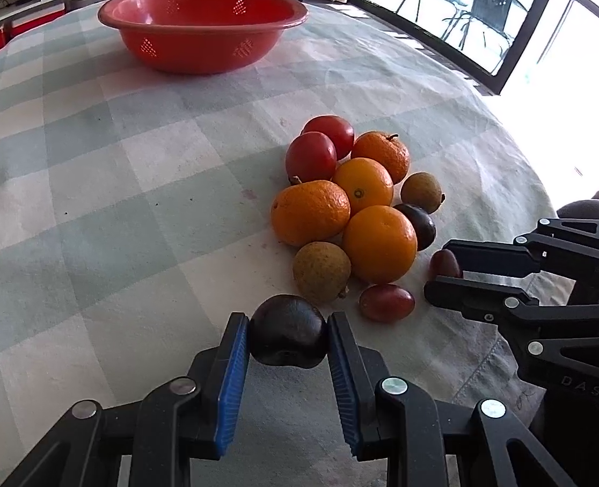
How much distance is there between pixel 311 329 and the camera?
0.113m

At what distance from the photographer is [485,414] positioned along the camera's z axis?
6.4 cm

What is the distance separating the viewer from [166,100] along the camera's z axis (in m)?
0.223

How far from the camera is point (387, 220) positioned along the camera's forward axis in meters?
0.151

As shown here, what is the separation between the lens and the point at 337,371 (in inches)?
3.76

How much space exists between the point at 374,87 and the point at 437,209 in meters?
0.157

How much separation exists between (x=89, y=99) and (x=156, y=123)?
76mm

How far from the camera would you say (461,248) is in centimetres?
17.6

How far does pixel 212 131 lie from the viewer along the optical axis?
0.211 meters

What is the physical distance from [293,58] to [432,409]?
1.089ft

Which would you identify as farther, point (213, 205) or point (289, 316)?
point (213, 205)

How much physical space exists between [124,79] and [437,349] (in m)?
0.305

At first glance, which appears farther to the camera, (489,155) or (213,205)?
(489,155)

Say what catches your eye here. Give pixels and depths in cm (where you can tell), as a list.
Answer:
- dark plum (288, 336): 11.0 cm
- red basket (201, 27)

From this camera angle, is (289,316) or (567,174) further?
(567,174)

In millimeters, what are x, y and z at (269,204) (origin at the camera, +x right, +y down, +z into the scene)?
(-17, -22, 185)

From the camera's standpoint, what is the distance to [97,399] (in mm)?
107

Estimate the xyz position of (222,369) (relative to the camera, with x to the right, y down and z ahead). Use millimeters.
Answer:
(-21, 35, 85)
